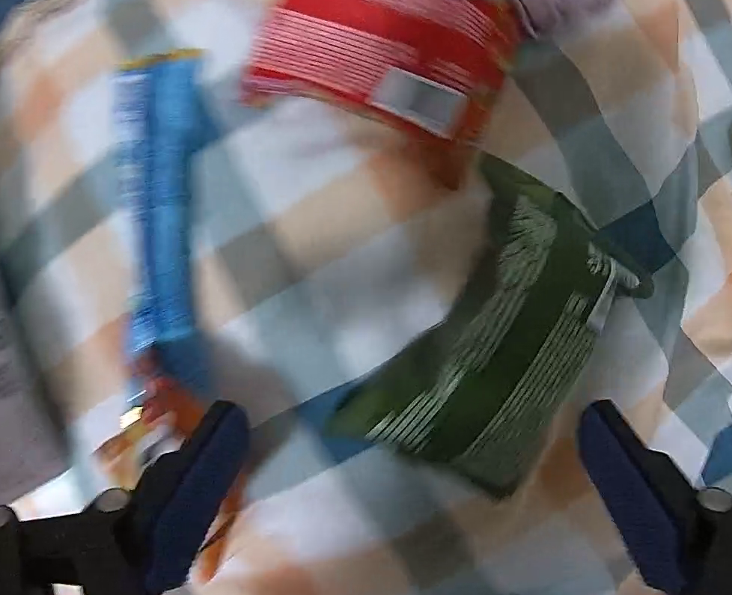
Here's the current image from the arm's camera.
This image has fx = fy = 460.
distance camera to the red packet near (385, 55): 14.7 centimetres
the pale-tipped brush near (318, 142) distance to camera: can't see any pale-tipped brush
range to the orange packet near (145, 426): 16.3 centimetres
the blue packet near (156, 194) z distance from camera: 17.7 centimetres
